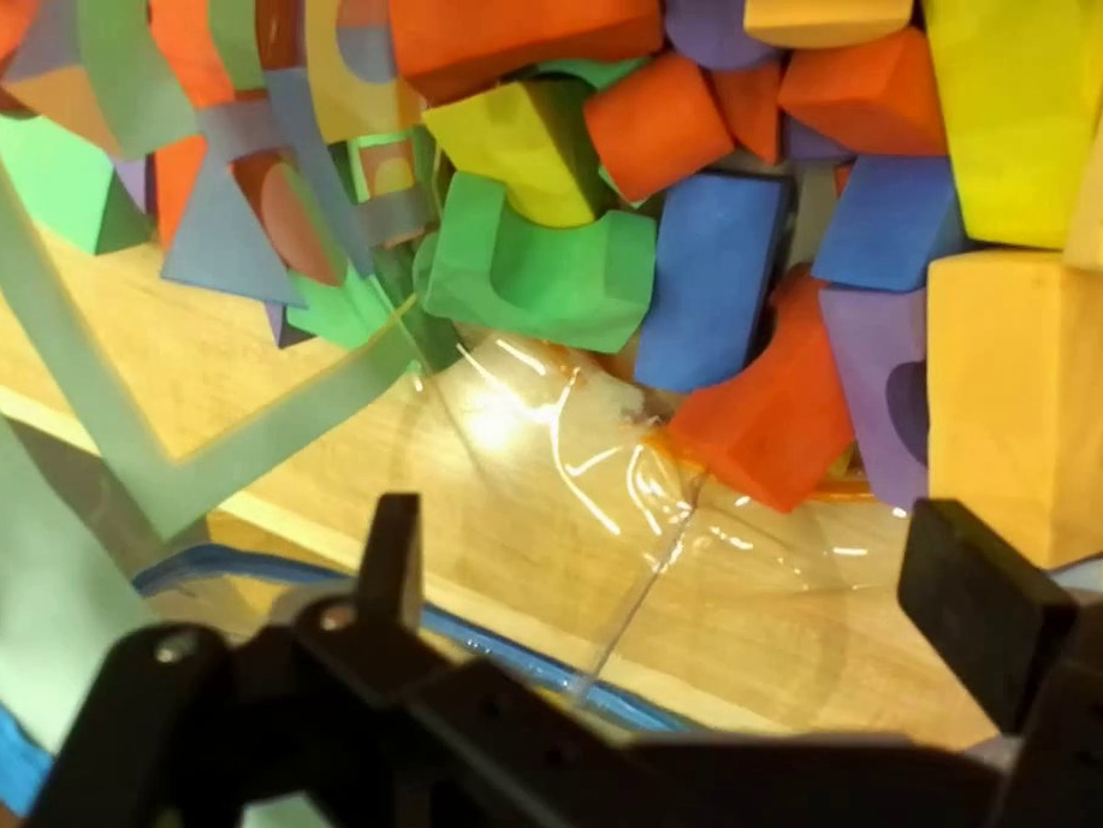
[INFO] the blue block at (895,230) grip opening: 36 mm.
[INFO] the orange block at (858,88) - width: 37 mm.
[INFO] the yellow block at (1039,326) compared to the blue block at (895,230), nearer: The yellow block.
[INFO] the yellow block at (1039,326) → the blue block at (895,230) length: 51 mm.
